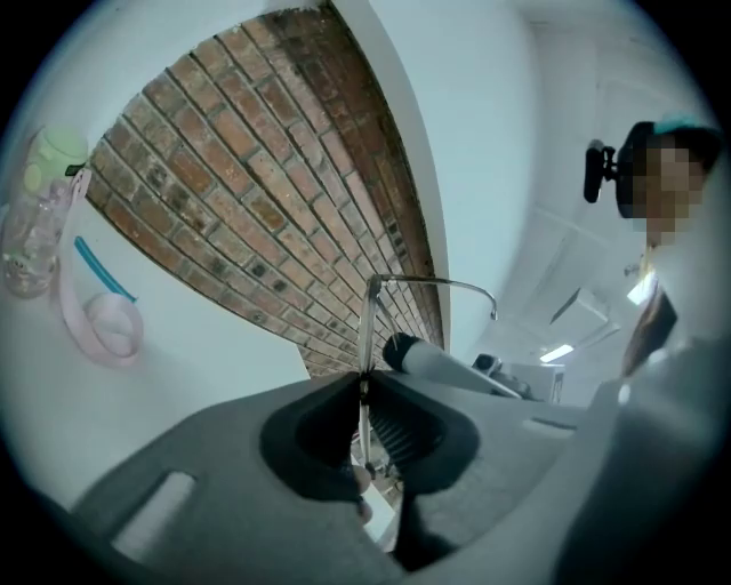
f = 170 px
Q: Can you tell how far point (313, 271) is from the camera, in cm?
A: 53.4 cm
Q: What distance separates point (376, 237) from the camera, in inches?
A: 24.6 in
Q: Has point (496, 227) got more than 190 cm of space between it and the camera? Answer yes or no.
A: No
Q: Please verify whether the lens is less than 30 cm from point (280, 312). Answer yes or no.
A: No
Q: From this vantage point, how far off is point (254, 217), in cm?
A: 35.6 cm
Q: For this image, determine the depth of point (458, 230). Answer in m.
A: 0.644 m
